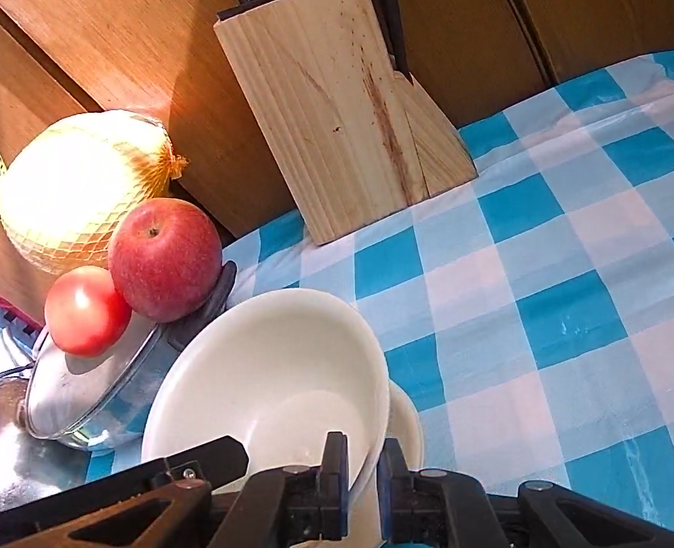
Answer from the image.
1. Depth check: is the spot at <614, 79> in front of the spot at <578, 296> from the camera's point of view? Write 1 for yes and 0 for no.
0
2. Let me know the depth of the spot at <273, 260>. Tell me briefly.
Roughly 48.6cm from the viewpoint.
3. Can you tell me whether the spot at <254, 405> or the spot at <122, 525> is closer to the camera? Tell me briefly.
The closer one is the spot at <122, 525>.
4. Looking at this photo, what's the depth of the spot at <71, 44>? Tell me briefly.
Close to 37.2cm.
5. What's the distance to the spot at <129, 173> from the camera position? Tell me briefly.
Somewhere near 37.5cm.
